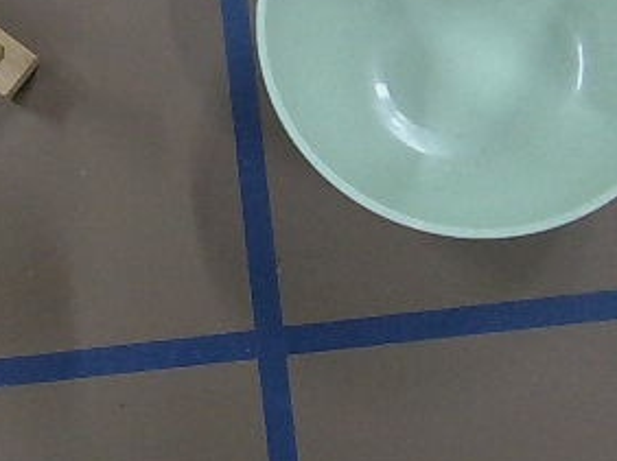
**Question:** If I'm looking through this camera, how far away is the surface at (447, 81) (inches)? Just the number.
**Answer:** 14

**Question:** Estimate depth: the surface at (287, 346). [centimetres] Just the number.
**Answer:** 36

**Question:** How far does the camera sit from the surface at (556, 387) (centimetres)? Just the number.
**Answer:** 35

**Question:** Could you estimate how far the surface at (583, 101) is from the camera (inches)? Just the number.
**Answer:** 13

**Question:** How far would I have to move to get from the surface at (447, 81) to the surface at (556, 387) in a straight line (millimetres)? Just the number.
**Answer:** 111

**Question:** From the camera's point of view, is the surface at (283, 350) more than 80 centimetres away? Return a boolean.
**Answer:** false

